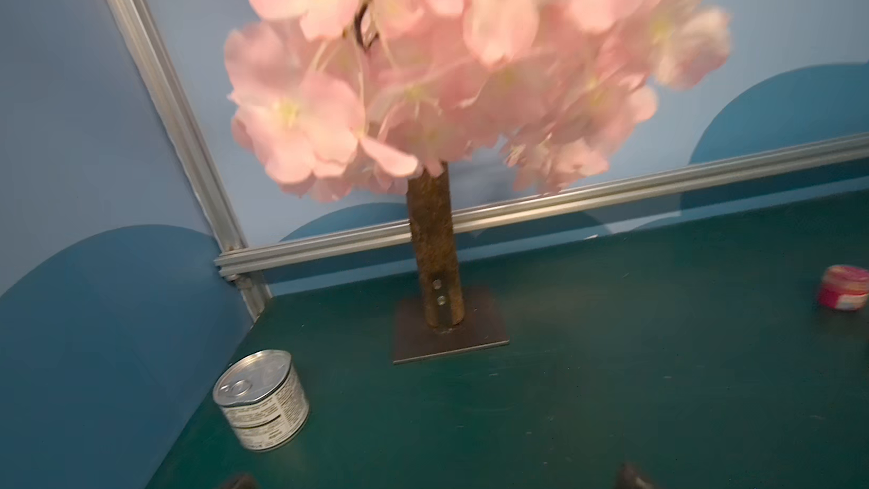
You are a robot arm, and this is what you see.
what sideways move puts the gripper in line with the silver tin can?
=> 0.154 m left
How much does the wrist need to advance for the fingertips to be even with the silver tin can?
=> 0.179 m
